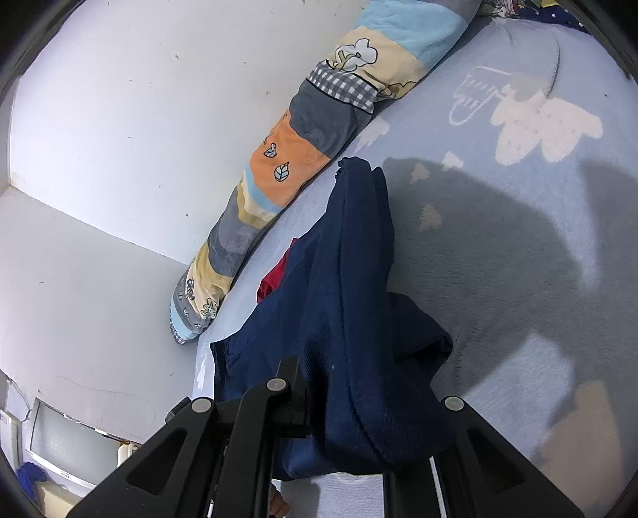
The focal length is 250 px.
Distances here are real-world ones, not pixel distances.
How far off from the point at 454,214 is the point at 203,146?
105.8 centimetres

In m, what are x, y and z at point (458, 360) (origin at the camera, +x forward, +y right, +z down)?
(0.156, 0.101, 0.065)

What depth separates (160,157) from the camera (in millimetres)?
855

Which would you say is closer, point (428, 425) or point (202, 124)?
point (428, 425)

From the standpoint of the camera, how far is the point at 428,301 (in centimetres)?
19.8

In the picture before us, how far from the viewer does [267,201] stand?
0.548 meters

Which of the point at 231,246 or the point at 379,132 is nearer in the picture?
the point at 379,132

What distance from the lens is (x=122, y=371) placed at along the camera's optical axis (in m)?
0.760

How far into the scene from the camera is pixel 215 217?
1.151 metres

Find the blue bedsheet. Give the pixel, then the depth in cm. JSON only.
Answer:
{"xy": [518, 247], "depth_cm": 14.0}

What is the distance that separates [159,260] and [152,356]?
1.973 feet

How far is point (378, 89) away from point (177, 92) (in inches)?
34.47

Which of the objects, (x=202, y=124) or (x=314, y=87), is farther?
(x=202, y=124)

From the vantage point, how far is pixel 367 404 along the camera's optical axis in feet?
0.200

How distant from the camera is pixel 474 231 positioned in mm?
179

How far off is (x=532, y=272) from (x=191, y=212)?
4.322 feet

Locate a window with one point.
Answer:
(60, 450)

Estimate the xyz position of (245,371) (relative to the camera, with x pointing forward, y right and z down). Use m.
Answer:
(0.399, -0.140, 0.177)

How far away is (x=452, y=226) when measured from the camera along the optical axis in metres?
0.200
